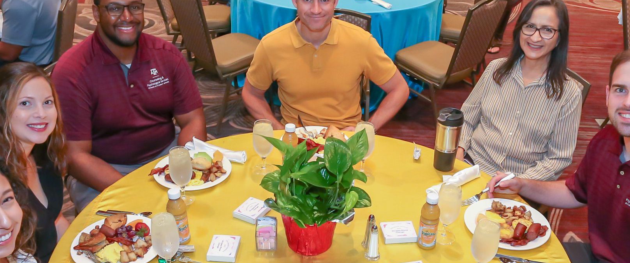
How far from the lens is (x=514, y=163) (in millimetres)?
2929

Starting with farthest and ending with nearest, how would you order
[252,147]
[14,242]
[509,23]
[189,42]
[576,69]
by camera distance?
[509,23], [576,69], [189,42], [252,147], [14,242]

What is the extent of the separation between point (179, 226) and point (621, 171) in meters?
1.65

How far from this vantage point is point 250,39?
15.9 feet

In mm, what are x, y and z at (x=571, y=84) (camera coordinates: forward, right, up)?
(2819, 1180, 216)

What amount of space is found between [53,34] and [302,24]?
1.96 meters

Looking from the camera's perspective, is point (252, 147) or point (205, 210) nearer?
point (205, 210)

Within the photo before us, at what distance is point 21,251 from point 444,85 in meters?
3.23

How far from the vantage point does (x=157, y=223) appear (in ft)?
5.94

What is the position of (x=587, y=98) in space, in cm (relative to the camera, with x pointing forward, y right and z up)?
(534, 238, 29)

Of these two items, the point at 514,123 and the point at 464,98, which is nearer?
the point at 514,123

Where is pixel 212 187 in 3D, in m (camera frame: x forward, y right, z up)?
(2.35, -0.40, -0.22)

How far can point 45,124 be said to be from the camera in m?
2.36

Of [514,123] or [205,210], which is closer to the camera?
[205,210]

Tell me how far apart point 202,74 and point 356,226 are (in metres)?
3.74

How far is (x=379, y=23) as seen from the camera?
461 centimetres

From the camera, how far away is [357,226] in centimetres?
215

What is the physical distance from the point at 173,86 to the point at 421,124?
2.36m

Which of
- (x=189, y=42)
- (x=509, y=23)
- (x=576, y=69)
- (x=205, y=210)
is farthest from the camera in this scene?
(x=509, y=23)

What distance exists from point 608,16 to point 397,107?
5.36 meters

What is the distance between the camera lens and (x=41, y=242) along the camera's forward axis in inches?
93.4

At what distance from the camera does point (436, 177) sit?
2.43 meters

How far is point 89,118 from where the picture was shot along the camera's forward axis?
2881mm
